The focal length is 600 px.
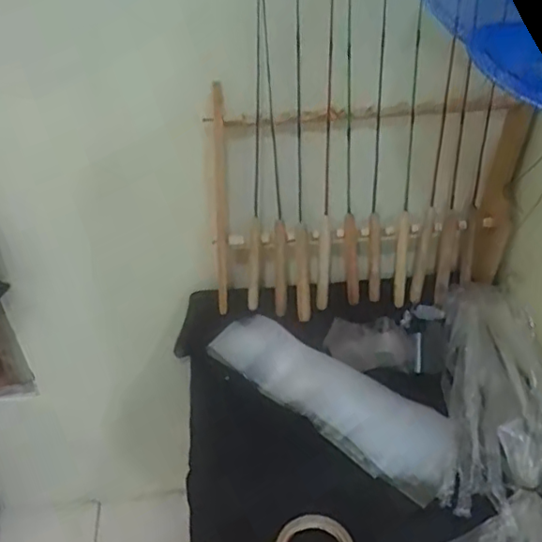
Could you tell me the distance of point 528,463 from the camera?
30.46 inches

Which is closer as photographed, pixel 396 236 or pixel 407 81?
pixel 407 81

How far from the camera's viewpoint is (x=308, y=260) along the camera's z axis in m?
0.997

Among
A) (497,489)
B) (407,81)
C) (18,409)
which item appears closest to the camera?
(497,489)

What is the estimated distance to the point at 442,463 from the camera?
799 millimetres

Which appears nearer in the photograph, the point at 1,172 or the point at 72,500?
the point at 1,172

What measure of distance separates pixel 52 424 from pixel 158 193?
625 millimetres

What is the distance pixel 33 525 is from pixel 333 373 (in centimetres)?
93.6

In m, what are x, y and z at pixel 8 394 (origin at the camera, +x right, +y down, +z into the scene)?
(-0.532, 0.250, 1.225)

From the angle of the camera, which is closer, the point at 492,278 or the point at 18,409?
the point at 492,278

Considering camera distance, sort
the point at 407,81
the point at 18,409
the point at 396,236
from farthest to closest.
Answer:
the point at 18,409 > the point at 396,236 > the point at 407,81

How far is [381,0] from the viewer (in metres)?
0.796

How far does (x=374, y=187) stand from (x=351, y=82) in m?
0.174

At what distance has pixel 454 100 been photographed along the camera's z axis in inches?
34.37

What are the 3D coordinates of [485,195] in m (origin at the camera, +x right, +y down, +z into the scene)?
(0.342, -0.120, 0.960)

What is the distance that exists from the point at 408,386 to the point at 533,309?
30.6cm

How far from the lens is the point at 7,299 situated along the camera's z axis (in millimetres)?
1125

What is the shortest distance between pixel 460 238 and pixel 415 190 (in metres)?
0.120

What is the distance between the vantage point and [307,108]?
0.859 m

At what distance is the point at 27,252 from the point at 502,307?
791 mm

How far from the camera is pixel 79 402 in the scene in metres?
1.337

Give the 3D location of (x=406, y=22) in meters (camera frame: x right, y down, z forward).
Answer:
(0.182, -0.334, 0.813)

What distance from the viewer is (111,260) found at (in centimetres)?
112.6
